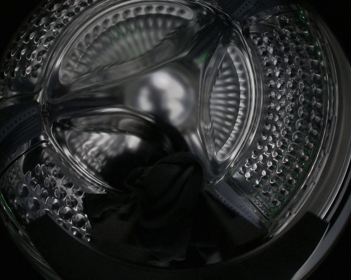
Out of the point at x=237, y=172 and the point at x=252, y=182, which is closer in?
the point at x=252, y=182

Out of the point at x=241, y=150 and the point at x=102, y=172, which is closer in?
the point at x=102, y=172

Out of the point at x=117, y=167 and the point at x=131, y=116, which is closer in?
the point at x=131, y=116

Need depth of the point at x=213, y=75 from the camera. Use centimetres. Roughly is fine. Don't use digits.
thirteen centimetres

